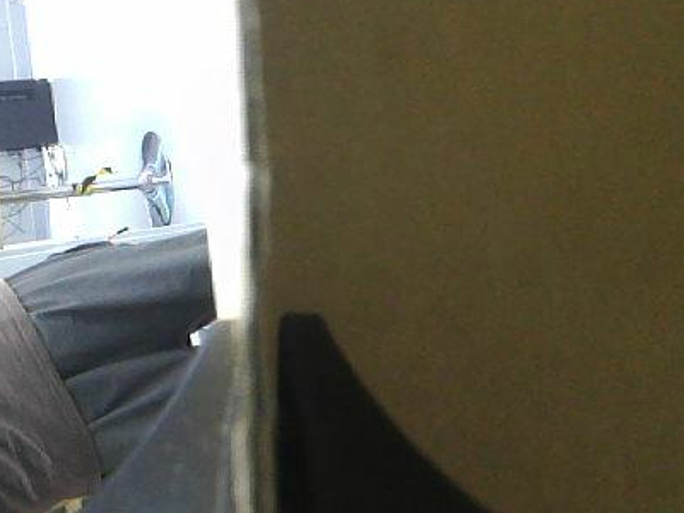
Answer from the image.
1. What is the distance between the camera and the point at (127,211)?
318.0 centimeters
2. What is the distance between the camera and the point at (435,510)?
7.5 centimeters
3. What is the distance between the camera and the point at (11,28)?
355.1 centimeters
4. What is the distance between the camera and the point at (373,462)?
8.2 centimeters
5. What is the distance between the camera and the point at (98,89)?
329.1 centimeters
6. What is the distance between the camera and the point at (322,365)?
10.1 centimeters
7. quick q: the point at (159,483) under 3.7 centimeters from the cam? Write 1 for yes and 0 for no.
0
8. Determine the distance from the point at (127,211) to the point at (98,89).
53.6 centimeters
